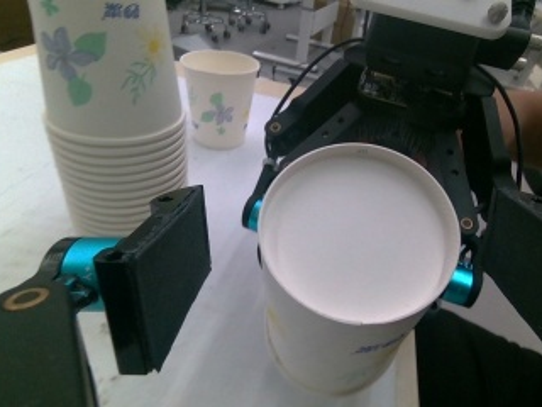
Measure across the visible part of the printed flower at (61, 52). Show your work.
Real size ≈ 1.9 cm
Endpoints: (42, 36), (77, 65)
Size in the image = √((77 - 42)² + (65 - 36)²) = 45 px
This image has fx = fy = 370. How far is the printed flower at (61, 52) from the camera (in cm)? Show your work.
Distance = focal length × real size / size in the image = 370 × 1.9 / 45 = 15.6 cm
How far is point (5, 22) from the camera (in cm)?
199.2
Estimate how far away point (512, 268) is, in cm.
8.9
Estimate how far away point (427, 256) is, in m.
0.08
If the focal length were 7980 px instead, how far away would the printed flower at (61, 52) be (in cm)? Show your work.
Distance = focal length × real size / size in the image = 7980 × 1.9 / 45 = 336.9 cm
